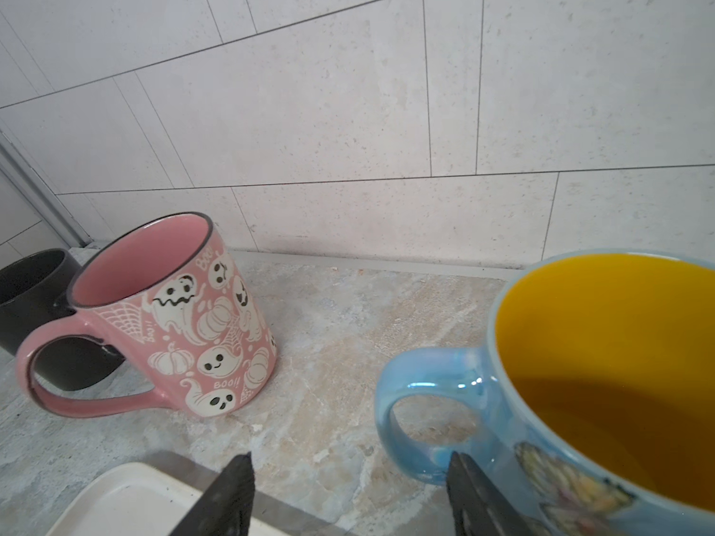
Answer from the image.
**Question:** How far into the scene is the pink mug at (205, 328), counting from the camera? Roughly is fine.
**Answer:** 8 in

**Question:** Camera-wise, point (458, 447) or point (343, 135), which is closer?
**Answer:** point (458, 447)

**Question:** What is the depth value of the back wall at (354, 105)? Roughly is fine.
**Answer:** 11 in

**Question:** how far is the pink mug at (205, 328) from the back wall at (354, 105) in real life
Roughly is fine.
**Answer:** 8 in

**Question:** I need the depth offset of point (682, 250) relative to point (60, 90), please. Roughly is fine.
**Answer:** -5 in

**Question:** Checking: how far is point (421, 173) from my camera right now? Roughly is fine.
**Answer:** 11 in

